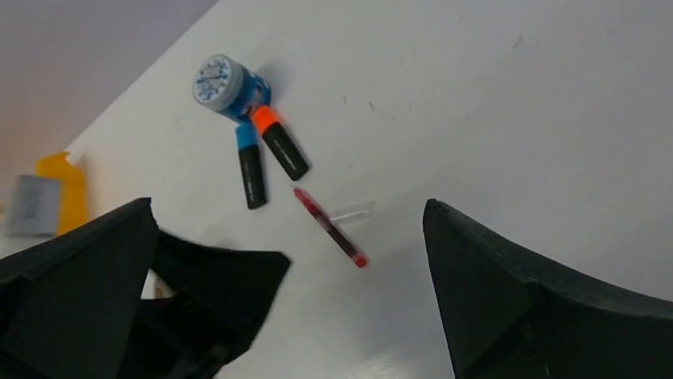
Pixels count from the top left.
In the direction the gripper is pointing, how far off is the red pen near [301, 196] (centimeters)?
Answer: 20.1 cm.
